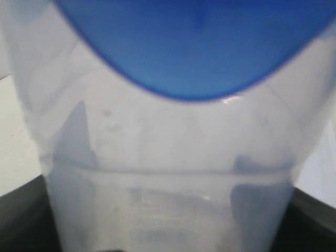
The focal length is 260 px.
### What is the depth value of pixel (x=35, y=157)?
That's 294 millimetres.

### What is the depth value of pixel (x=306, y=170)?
That's 248 millimetres.

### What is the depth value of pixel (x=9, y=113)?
That's 377 millimetres.

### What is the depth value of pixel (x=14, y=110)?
That's 384 millimetres.

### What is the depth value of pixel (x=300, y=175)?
That's 244 millimetres.

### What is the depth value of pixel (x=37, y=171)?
That's 275 millimetres.

